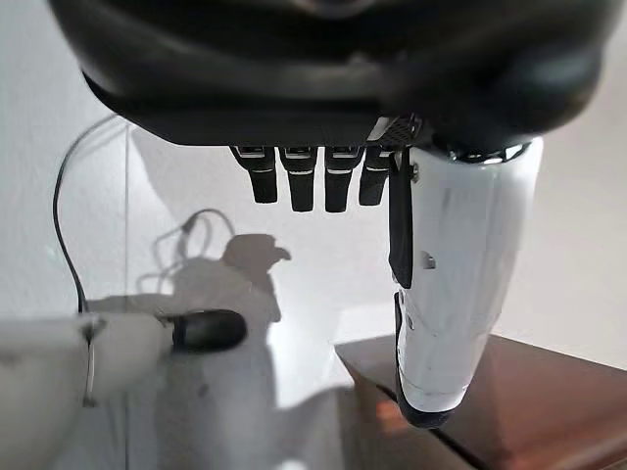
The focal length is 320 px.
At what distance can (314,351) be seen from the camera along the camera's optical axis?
0.48 meters

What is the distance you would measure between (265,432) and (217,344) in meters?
0.14

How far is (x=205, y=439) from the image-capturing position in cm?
41.9

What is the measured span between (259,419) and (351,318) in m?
0.19

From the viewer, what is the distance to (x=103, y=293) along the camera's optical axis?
0.43 m

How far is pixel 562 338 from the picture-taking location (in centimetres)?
58.1

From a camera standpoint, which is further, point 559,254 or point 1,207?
point 559,254

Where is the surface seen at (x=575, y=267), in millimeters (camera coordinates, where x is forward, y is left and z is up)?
(630, -506, -74)

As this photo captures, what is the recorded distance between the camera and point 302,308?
1.630ft

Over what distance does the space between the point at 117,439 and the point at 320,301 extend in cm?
31.5

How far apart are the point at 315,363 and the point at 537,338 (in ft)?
1.34

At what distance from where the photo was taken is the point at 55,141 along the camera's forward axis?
46.0 cm

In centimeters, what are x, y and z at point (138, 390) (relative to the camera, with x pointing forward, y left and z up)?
(41.4, 23.8, -20.8)

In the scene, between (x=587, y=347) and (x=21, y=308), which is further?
(x=587, y=347)

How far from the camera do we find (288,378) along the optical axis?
465 mm

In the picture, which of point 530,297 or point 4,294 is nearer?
point 4,294

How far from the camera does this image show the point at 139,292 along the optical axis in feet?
1.45

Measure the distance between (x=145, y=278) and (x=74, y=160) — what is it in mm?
204

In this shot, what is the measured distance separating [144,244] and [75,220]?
9.4 cm

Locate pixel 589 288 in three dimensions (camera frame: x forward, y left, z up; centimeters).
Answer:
(62.3, -52.8, -11.4)

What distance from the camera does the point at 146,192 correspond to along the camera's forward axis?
47.8cm
